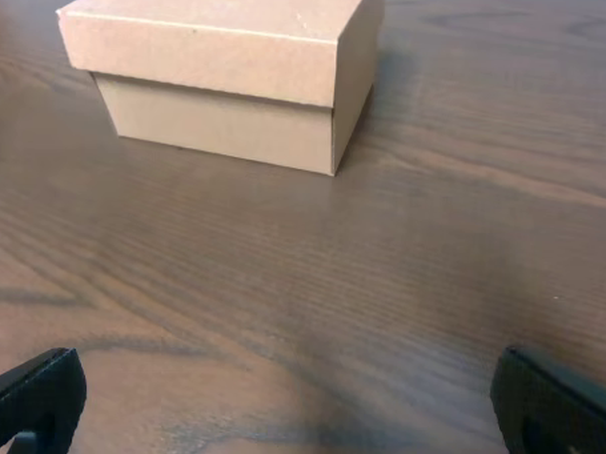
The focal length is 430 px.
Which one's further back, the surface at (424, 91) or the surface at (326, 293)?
surface at (424, 91)
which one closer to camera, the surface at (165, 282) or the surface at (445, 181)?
surface at (165, 282)
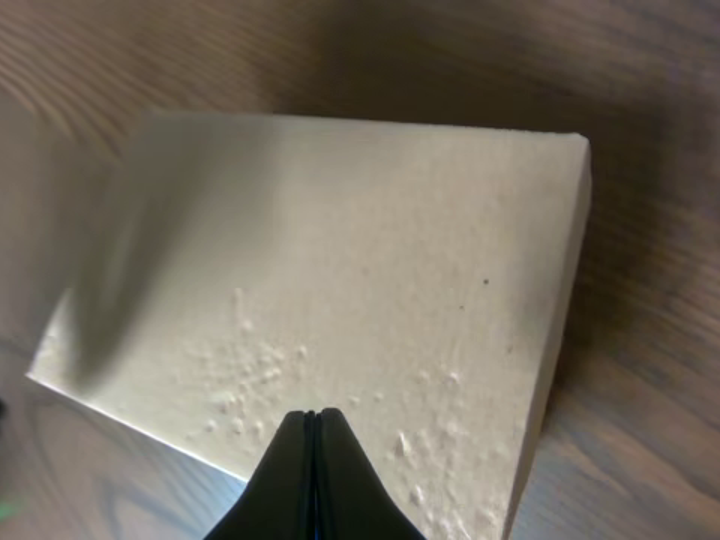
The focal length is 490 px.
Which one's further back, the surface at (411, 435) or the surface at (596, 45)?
surface at (596, 45)
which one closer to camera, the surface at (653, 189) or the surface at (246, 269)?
surface at (246, 269)
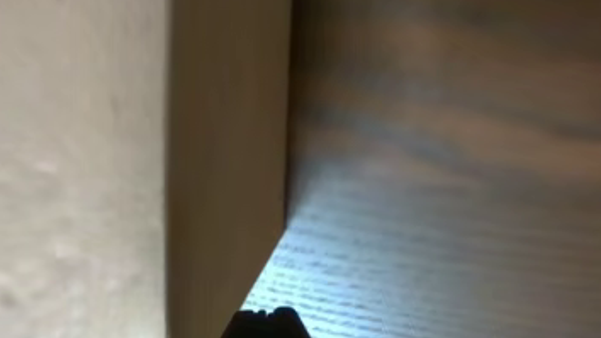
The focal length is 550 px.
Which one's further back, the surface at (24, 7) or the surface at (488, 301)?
surface at (488, 301)
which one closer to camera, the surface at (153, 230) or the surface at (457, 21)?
surface at (153, 230)
